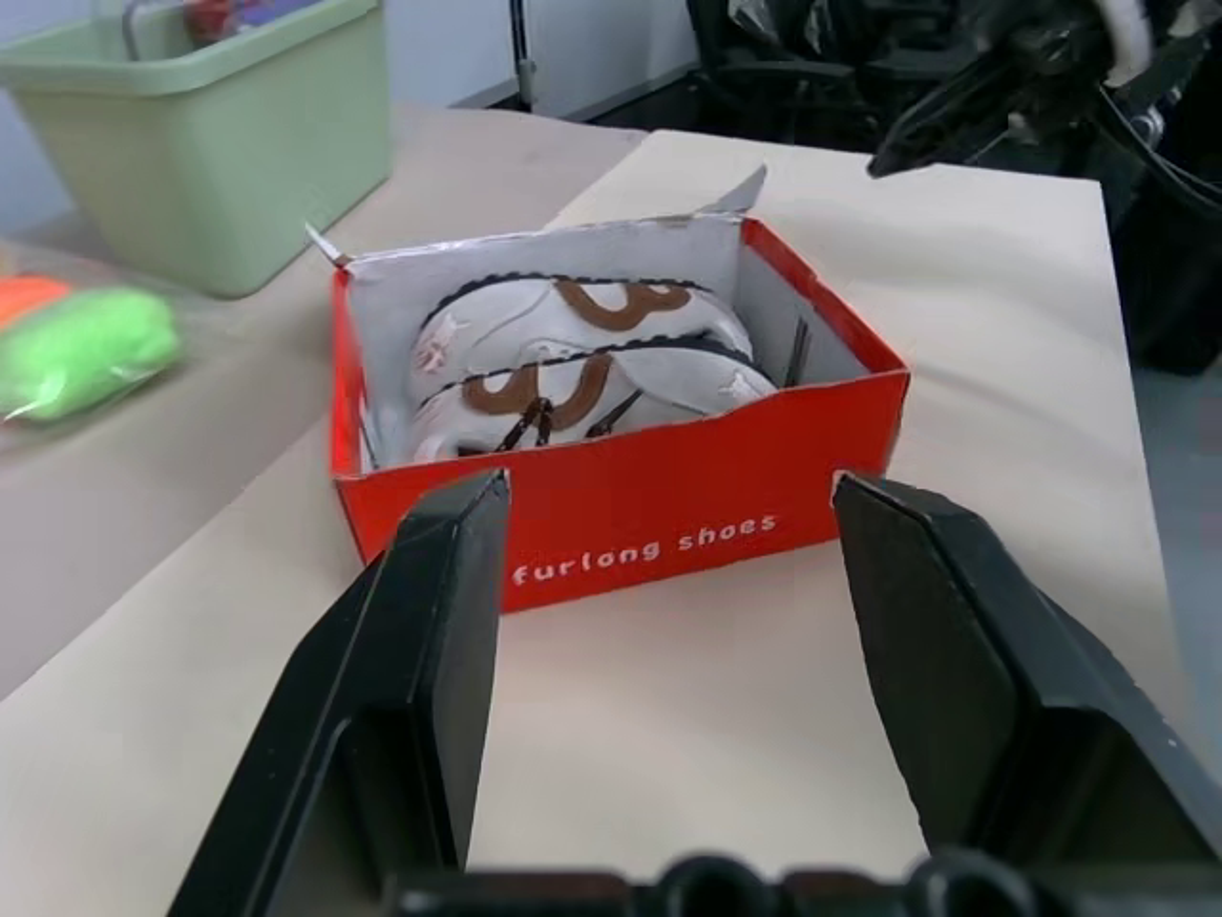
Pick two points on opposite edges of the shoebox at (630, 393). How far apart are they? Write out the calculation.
True size: about 19.4 cm
Opposite edges: (330, 436), (895, 356)
Apparent size = sqrt((895 - 330)^2 + (436 - 356)^2) = 571 px
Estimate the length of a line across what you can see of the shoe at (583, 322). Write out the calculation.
True size: about 13.4 cm
Opposite edges: (417, 347), (718, 303)
Apparent size = sqrt((718 - 417)^2 + (347 - 303)^2) = 304 px
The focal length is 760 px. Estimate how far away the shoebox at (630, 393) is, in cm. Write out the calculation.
Depth = focal length * true size / apparent size = 760 * 19.4 / 571 = 25.8 cm
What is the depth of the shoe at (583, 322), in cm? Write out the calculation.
Depth = focal length * true size / apparent size = 760 * 13.4 / 304 = 33.5 cm
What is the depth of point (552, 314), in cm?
33.3
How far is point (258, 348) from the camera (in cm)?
43.7
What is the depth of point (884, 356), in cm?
27.0
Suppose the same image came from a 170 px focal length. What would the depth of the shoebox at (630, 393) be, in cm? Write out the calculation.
Depth = focal length * true size / apparent size = 170 * 19.4 / 571 = 5.8 cm
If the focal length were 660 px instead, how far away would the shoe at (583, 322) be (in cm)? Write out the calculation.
Depth = focal length * true size / apparent size = 660 * 13.4 / 304 = 29.1 cm
